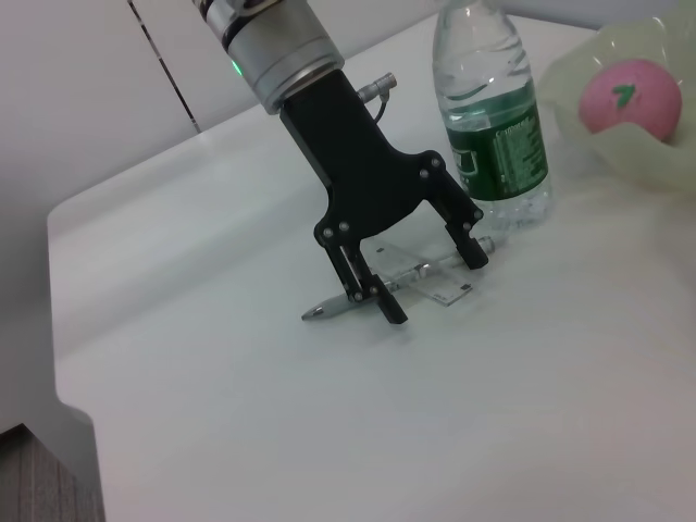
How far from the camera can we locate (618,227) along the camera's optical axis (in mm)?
423

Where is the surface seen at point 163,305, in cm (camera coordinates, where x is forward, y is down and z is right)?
(53.3, 3.5, -15.5)

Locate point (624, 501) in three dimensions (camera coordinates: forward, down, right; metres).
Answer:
(0.281, 0.102, 0.114)

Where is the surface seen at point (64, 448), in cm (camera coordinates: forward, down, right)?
(95.9, 27.0, -42.0)

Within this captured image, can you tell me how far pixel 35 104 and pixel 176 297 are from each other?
36.7 centimetres

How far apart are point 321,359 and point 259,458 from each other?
0.248 feet

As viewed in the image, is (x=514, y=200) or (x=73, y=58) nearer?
(x=514, y=200)

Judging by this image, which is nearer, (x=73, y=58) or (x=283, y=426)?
(x=283, y=426)

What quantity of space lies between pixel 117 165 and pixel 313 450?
1.893 ft

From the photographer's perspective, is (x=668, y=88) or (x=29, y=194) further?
(x=29, y=194)

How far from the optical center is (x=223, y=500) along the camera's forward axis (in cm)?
35.3

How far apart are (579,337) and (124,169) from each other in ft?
2.094

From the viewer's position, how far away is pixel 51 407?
3.015ft

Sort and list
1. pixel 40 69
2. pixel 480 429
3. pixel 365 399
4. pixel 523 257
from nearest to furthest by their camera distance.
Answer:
pixel 480 429 < pixel 365 399 < pixel 523 257 < pixel 40 69

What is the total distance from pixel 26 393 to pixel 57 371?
1.481 ft

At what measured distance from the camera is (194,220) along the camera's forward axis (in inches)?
25.30

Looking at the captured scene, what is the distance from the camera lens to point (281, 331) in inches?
17.88

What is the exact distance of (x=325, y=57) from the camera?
1.165ft

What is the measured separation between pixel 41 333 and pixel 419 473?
2.284ft

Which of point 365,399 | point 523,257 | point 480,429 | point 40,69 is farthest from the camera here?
point 40,69

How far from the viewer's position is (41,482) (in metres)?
1.458

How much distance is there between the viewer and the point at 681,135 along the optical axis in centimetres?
47.3

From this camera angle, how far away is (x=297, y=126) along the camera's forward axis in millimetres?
358
